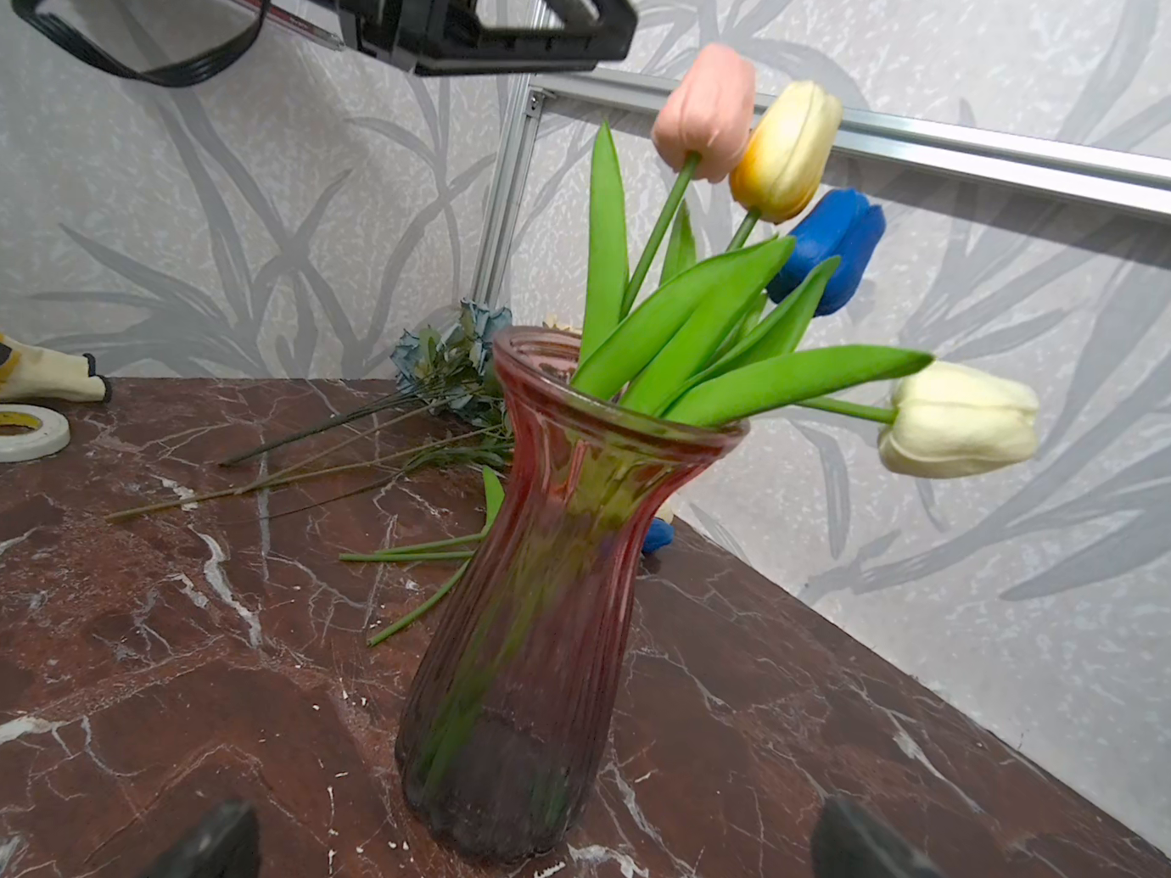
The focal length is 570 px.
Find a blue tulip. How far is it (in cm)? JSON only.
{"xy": [842, 230], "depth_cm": 21.1}
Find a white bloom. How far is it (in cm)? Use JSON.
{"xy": [966, 414], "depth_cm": 18.5}
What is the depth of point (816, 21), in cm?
55.5
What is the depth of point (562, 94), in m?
0.749
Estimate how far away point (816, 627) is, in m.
0.549
